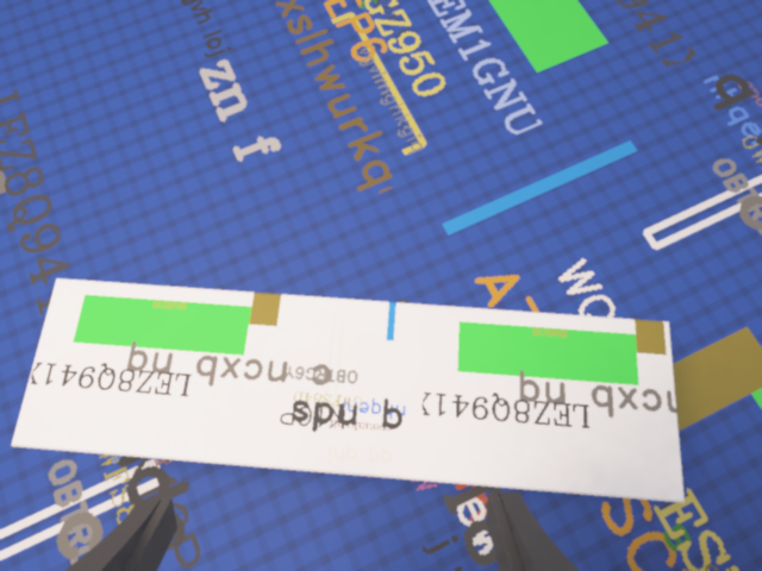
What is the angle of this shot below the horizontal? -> 74°.
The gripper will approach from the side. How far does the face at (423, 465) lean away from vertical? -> 90°.
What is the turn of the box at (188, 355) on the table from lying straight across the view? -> 4°.
